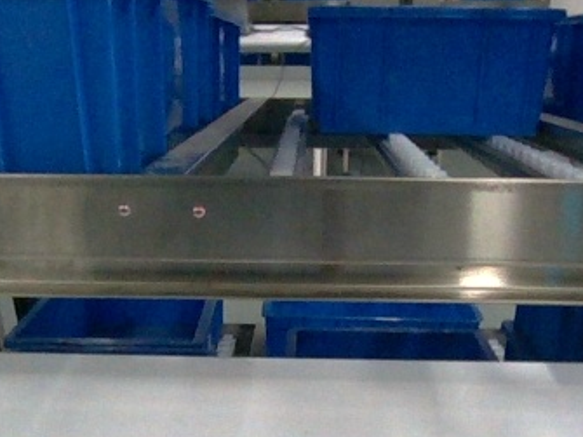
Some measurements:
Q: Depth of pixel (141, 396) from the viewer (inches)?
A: 22.6
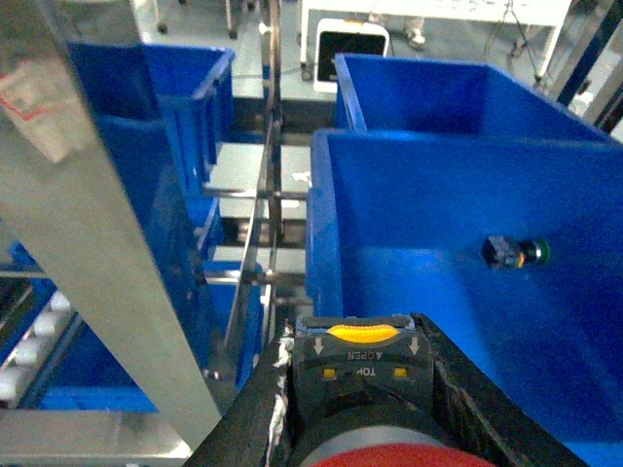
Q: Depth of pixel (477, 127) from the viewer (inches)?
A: 35.7
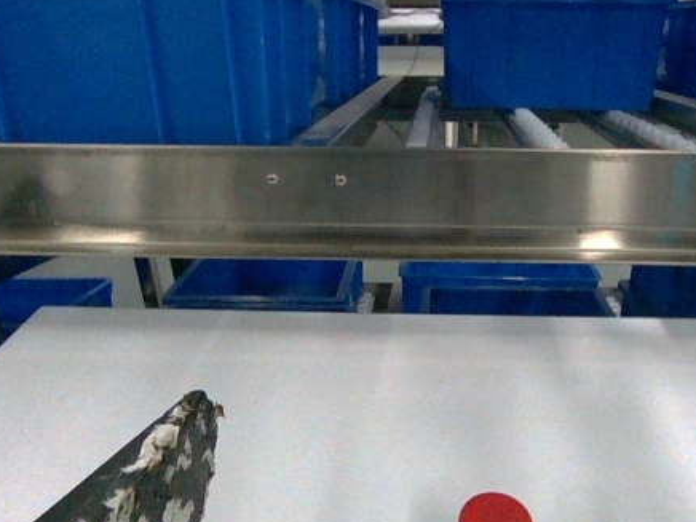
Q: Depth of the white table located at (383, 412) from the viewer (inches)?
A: 20.1
